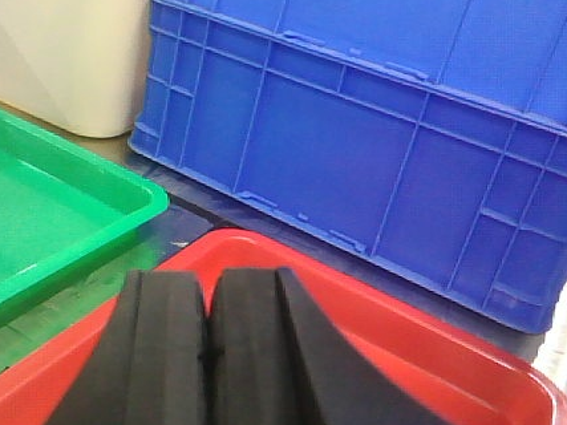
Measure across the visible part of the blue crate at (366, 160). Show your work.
True size ~ 15.8 cm
Edge pixels: (338, 245), (396, 75)
Size in pixels = sqrt((396 - 338)**2 + (245 - 75)**2) = 180 px
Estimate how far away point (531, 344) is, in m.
0.49
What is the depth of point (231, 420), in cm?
7.8
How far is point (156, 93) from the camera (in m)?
0.65
